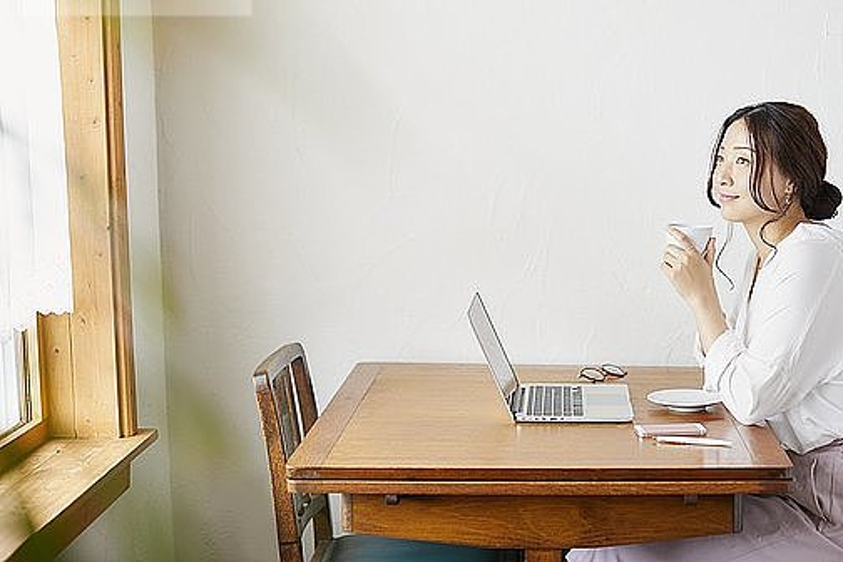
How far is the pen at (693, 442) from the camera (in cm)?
228.7
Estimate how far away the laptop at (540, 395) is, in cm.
260.0
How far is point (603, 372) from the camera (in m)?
2.95
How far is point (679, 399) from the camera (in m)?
2.58
